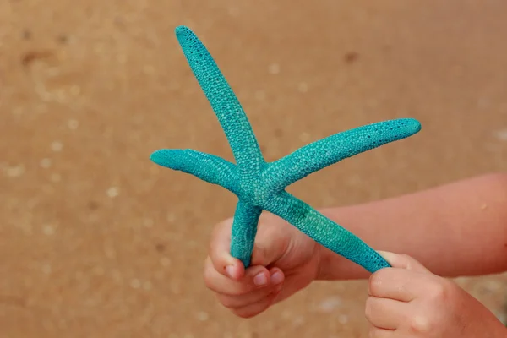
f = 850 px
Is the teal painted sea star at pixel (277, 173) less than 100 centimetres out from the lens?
Yes.

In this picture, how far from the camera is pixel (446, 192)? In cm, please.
Pixel (446, 192) sits about 84.5 centimetres away.

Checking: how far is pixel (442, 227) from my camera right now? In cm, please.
82.3 centimetres.

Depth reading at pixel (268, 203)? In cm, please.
The camera is 57.4 centimetres from pixel (268, 203).

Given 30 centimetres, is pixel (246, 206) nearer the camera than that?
No.

